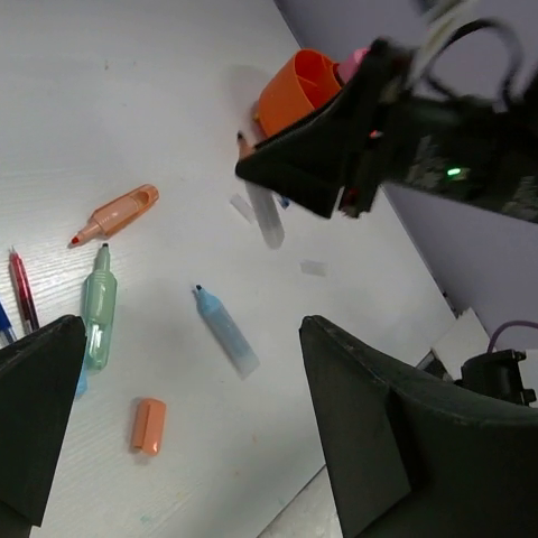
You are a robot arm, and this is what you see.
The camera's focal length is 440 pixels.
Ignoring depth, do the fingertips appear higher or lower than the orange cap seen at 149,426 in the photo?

Higher

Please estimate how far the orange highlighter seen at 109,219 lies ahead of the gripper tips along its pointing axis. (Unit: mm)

215 mm

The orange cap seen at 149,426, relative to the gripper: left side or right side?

Left

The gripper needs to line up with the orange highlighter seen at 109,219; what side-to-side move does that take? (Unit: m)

Left by 0.085 m

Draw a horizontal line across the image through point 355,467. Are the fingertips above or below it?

Above

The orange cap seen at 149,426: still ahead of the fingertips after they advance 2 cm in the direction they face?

Yes

